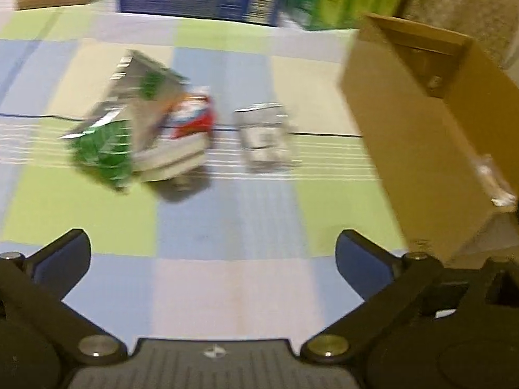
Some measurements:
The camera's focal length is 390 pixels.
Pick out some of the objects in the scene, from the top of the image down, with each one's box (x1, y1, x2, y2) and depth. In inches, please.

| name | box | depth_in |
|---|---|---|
| green silver snack bag | [61, 50, 185, 189] | 17.2 |
| clear plastic packet | [234, 103, 295, 170] | 17.7 |

